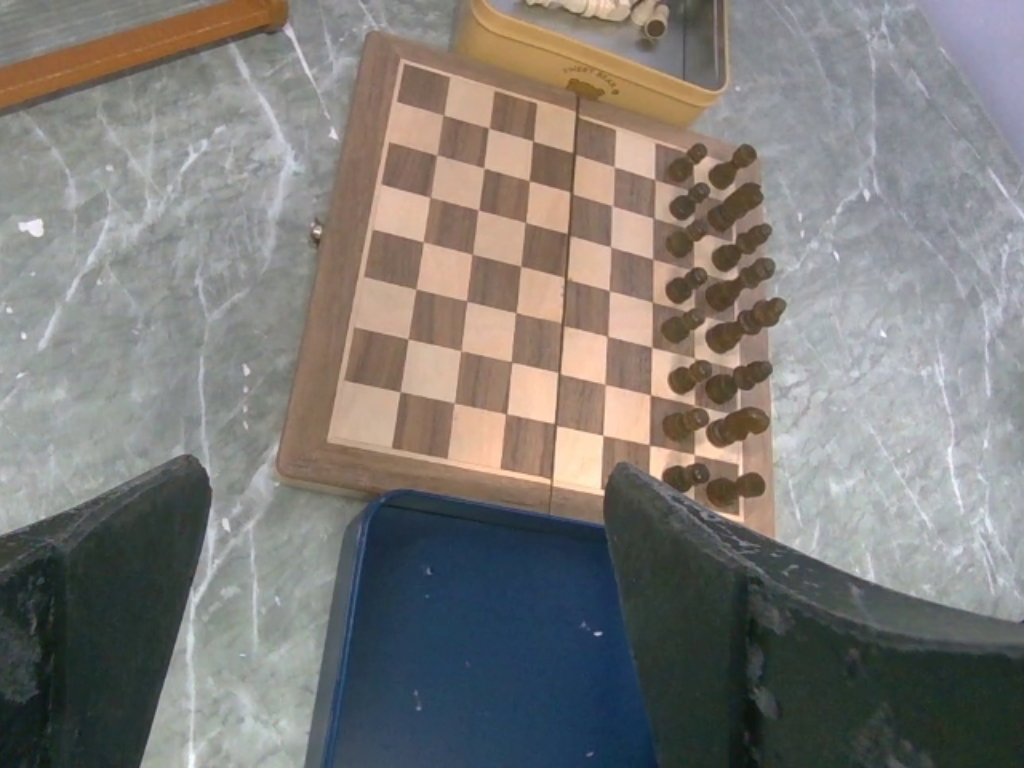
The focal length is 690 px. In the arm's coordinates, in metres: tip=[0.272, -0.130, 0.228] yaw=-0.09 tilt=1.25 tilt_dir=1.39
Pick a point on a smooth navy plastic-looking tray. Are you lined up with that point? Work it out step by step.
Smooth navy plastic-looking tray: at (477, 672)
Going straight down, the gripper lands at: (304, 567)
Gap right in the image ≈ 0.092 m
Gap up in the image ≈ -0.050 m
Image right, in the arm's axes = (cos(yaw), sin(yaw)) = (cos(-0.09), sin(-0.09)) = (0.996, -0.090)
Image up, in the arm's axes = (-sin(yaw), cos(yaw)) = (0.090, 0.996)
Move = gap right × image right + gap up × image up = 0.092 × (0.996, -0.090) + (-0.050) × (0.090, 0.996) = (0.087, -0.058) m
New position = tip + move = (0.272, -0.130) + (0.087, -0.058) = (0.359, -0.188) m
Length of the move = √(0.087² + (-0.058)²) = 0.105 m
Lined up (within 0.02 m)? 0.105 ≥ 0.02, so no
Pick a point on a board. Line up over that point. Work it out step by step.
Board: at (487, 360)
Going straight down, the gripper lands at: (304, 567)
Gap right in the image ≈ 0.089 m
Gap up in the image ≈ 0.112 m
Image right, in the arm's axes = (cos(yaw), sin(yaw)) = (cos(-0.09), sin(-0.09)) = (0.996, -0.090)
Image up, in the arm's axes = (-sin(yaw), cos(yaw)) = (0.090, 0.996)
Move = gap right × image right + gap up × image up = 0.089 × (0.996, -0.090) + 0.112 × (0.090, 0.996) = (0.099, 0.104) m
New position = tip + move = (0.272, -0.130) + (0.099, 0.104) = (0.371, -0.026) m
Length of the move = √(0.099² + 0.104²) = 0.144 m
Lined up before the move (within 0.02 m)? 0.144 ≥ 0.02, so no
